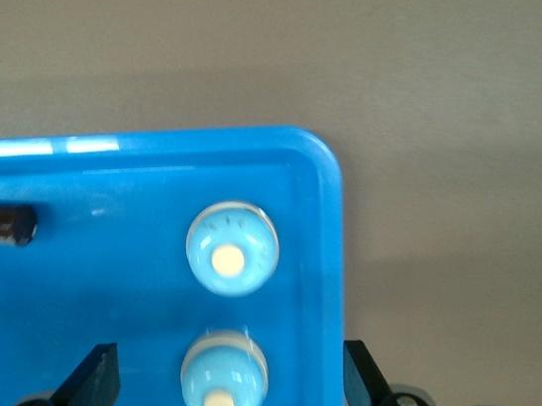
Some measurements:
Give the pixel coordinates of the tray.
(328, 266)
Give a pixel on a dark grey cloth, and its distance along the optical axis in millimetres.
not found
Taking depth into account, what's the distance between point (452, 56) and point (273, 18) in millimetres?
approximately 124 mm
